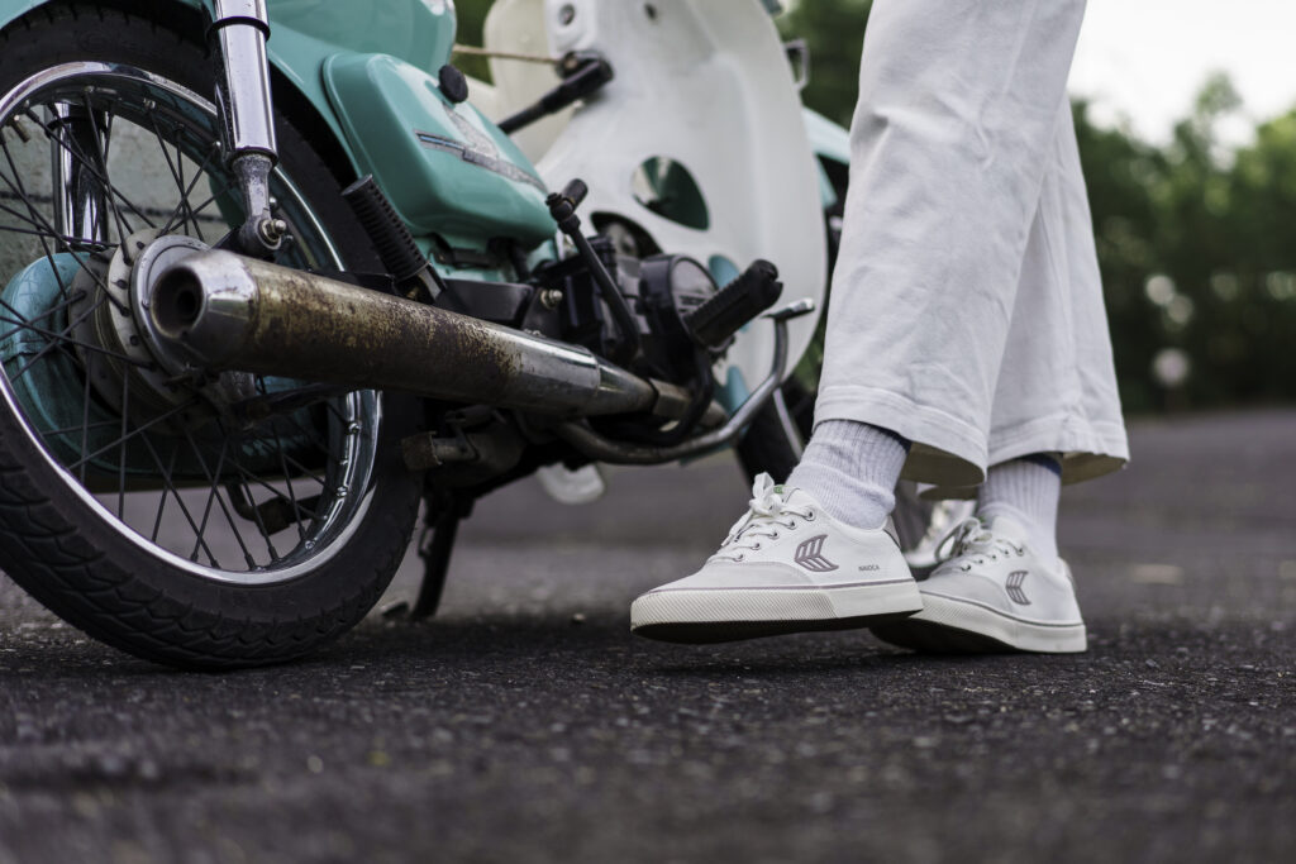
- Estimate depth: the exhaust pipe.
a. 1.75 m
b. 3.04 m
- a
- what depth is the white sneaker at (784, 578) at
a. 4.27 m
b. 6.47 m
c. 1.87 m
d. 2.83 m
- c
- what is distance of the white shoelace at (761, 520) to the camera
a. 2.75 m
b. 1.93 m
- b
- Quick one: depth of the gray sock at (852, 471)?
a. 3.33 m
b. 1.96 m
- b
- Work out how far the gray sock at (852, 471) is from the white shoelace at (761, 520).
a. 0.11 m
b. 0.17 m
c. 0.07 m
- a
